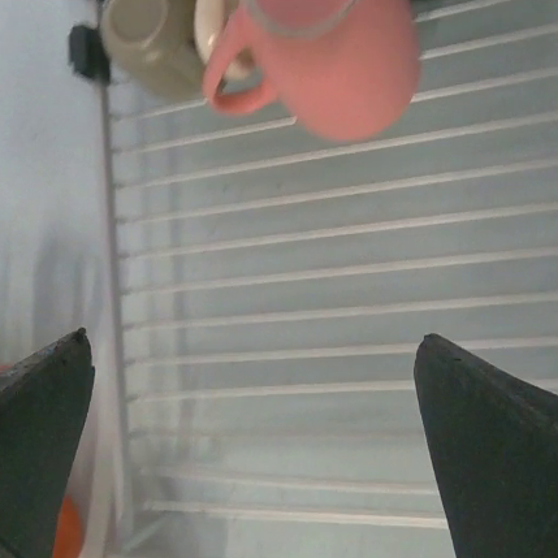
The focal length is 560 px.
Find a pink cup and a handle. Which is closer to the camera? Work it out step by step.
Pink cup: at (320, 22), depth ~ 22.8 cm
Handle: at (239, 103), depth ~ 31.9 cm
Compare the depths: 22.8 < 31.9
Closer to the camera: pink cup
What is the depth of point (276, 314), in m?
0.388
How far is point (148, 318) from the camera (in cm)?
42.1
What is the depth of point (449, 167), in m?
0.352
